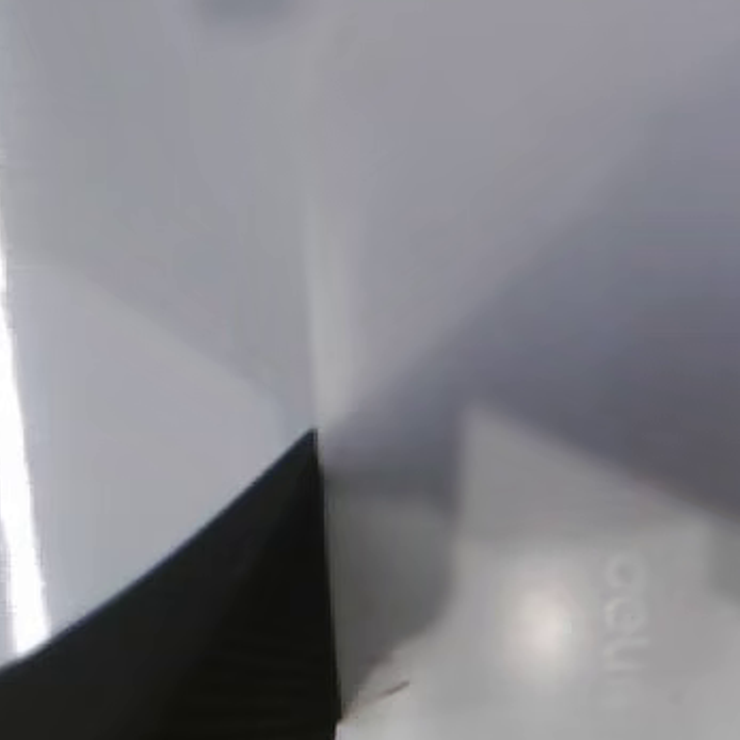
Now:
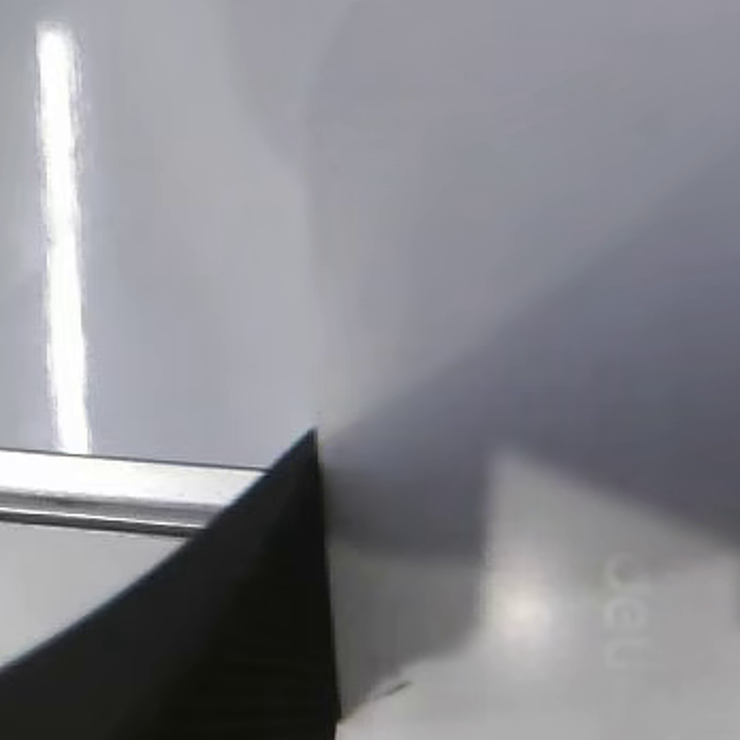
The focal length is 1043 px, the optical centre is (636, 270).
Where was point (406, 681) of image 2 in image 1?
moved
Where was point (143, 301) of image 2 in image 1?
out of view
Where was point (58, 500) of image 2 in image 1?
out of view
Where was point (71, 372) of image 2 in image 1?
out of view
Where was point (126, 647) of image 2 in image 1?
on the gripper
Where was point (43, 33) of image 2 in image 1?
out of view
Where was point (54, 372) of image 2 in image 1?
out of view
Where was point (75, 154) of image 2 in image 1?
out of view
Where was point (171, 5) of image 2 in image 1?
out of view
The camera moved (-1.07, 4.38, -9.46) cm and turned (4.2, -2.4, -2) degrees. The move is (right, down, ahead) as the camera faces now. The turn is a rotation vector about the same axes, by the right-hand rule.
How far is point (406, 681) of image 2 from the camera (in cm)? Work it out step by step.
In image 1: it moved, so can't triangulate
Estimated depth ≈ 11.0 cm
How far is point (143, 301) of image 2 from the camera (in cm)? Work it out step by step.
In image 1: out of view, so can't triangulate
Estimated depth ≈ 25.5 cm
